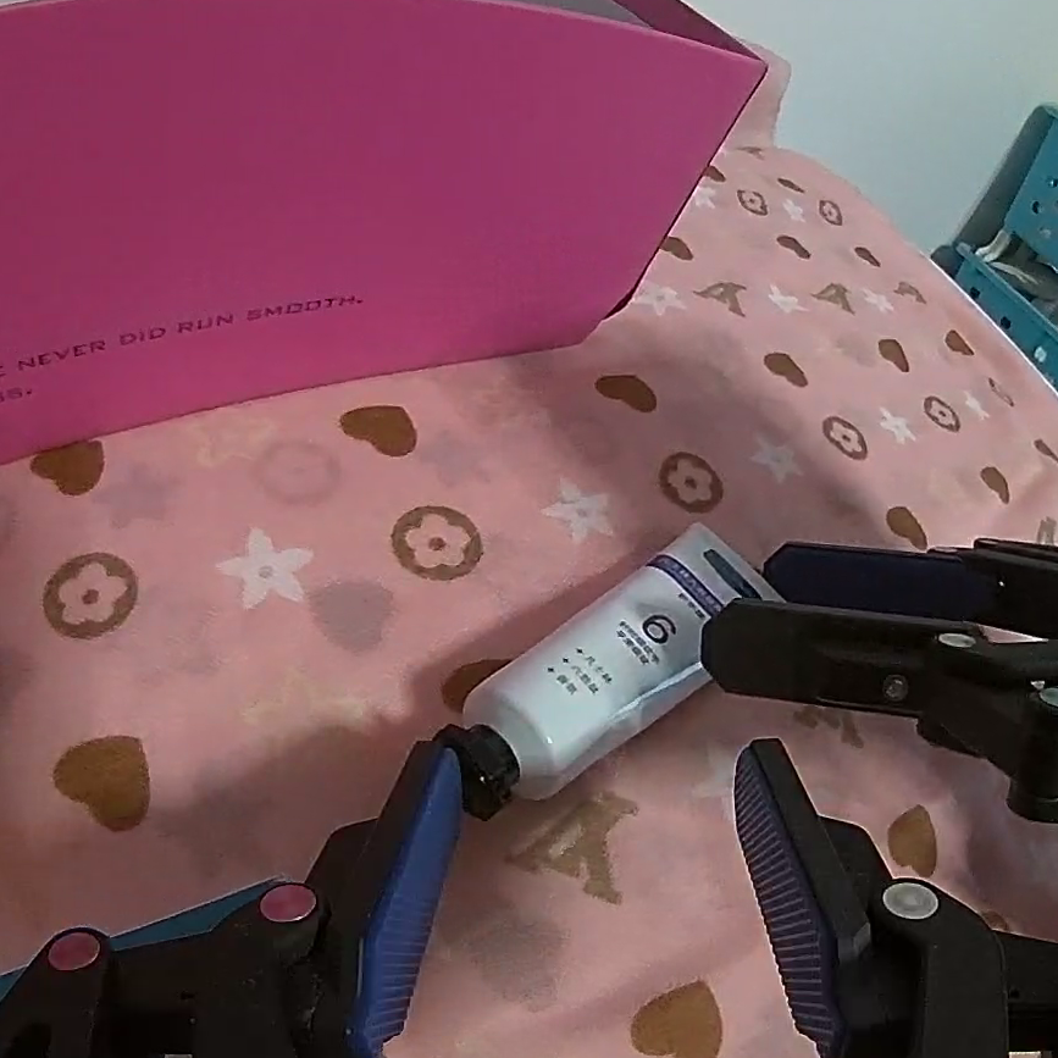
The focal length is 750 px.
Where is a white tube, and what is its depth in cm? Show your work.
Location: (621, 664)
Opposite edges: (584, 611), (661, 714)
Span in pixels = sqrt((661 - 584)^2 + (714 - 611)^2) = 129 px
Physical span ≈ 2.5 cm
Distance = focal length * physical span / span in pixels = 750 * 2.5 / 129 = 14.5 cm
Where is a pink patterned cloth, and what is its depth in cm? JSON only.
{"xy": [106, 686], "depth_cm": 11.9}
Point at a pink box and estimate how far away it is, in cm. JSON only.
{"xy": [25, 162], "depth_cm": 8.4}
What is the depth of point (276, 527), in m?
0.155
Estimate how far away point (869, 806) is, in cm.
16.7
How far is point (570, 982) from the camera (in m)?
0.121
